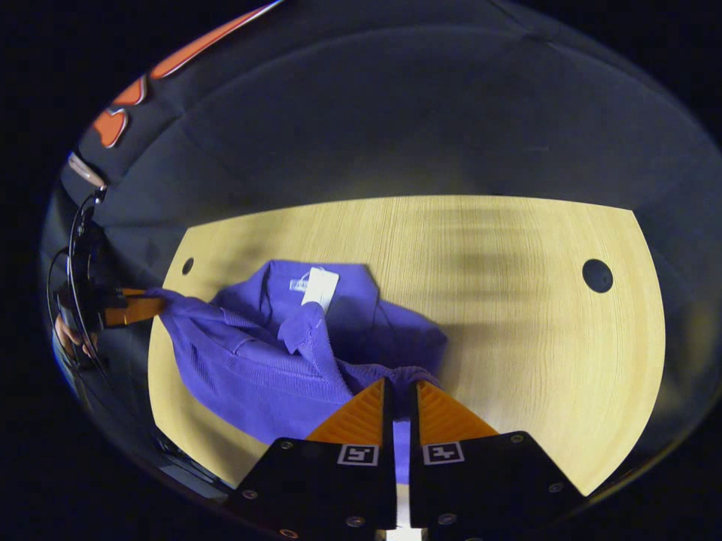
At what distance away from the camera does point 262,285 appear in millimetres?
370

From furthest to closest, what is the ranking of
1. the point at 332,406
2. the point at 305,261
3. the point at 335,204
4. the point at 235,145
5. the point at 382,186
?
the point at 335,204 > the point at 305,261 > the point at 382,186 > the point at 235,145 > the point at 332,406

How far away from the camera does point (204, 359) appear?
174mm

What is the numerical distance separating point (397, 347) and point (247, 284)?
0.28 metres

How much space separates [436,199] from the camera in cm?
36.0

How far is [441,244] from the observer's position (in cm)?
32.2

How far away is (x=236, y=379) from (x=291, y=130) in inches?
11.53

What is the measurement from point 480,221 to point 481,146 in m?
0.14

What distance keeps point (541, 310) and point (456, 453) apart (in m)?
0.27

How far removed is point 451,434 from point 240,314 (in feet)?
1.25

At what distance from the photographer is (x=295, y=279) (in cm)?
36.0

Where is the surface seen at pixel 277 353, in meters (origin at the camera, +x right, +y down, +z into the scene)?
(-0.065, 0.070, 0.166)

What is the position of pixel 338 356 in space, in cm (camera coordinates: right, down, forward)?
(-3.0, 12.2, 28.6)

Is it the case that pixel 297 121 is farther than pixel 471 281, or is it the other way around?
pixel 471 281

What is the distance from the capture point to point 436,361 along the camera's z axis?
245 millimetres

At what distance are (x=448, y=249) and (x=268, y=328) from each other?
0.29 m

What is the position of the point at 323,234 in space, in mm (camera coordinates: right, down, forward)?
(-65, -70, 401)

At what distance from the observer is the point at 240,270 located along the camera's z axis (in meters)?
0.43

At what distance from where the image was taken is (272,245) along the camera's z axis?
1.413 feet

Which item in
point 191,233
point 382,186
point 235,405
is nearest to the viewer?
point 235,405

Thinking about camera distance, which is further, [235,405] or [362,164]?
[362,164]

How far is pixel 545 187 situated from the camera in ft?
0.82

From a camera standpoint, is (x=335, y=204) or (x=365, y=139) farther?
(x=335, y=204)
